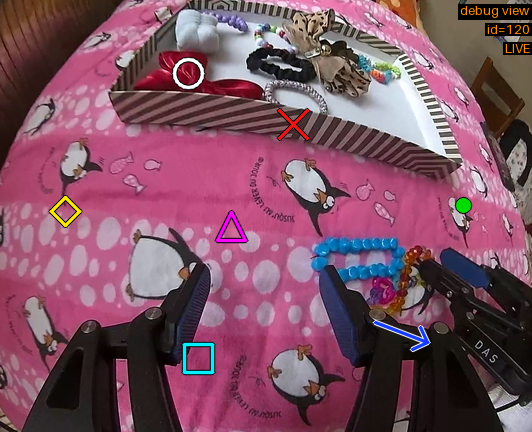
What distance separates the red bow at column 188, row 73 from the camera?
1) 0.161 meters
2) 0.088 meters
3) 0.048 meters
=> 1
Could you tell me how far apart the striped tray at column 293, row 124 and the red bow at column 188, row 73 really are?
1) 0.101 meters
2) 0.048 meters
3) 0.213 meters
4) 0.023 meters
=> 1
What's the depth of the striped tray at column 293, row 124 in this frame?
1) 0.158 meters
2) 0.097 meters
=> 1
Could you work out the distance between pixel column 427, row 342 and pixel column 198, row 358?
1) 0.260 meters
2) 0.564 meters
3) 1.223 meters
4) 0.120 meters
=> 4
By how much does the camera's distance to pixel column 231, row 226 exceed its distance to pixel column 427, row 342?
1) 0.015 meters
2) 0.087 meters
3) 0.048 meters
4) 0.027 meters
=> 2
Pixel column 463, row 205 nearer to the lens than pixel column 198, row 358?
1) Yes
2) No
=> 2
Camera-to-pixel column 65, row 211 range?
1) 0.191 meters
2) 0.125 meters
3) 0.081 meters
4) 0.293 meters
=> 2
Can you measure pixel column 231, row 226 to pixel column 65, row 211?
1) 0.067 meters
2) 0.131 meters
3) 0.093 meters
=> 2
